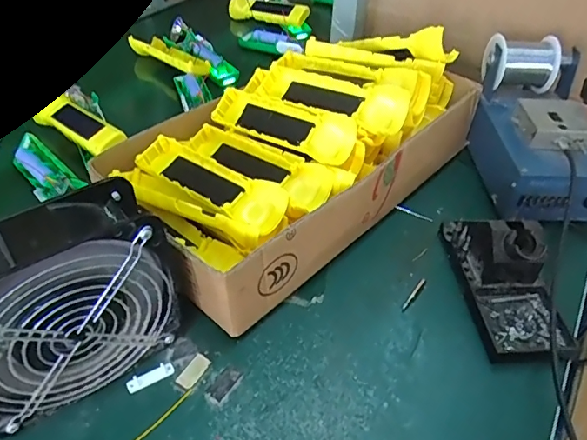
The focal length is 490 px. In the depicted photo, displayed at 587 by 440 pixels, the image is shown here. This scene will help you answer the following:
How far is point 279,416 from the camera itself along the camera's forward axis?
37.9 cm

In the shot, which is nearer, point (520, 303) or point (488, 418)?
point (488, 418)

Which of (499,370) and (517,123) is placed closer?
(499,370)

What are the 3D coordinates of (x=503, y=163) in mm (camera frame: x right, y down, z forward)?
(231, -62, 542)

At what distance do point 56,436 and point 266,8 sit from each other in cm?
86.1

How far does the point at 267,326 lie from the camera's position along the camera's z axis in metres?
0.440

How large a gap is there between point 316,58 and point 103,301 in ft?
1.270

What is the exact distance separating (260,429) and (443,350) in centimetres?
17.0

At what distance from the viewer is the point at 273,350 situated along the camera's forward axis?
1.384 feet

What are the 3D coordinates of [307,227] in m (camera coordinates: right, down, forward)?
(0.012, 0.006, 0.431)

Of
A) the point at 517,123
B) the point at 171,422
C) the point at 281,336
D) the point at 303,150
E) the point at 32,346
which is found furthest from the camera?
the point at 517,123

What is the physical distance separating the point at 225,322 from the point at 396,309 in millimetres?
160

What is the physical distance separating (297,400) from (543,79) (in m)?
0.487

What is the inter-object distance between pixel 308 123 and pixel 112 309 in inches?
10.80

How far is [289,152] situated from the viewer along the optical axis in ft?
1.657

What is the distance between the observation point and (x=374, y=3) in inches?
30.30

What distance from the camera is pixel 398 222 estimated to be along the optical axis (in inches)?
21.69

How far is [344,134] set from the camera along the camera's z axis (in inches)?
19.29

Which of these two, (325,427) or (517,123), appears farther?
(517,123)

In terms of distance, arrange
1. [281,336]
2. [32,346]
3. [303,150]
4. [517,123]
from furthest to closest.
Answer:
1. [517,123]
2. [303,150]
3. [281,336]
4. [32,346]

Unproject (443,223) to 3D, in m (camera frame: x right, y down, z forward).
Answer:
(0.161, 0.004, 0.531)

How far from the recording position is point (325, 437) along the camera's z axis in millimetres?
369

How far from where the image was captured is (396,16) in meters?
0.776
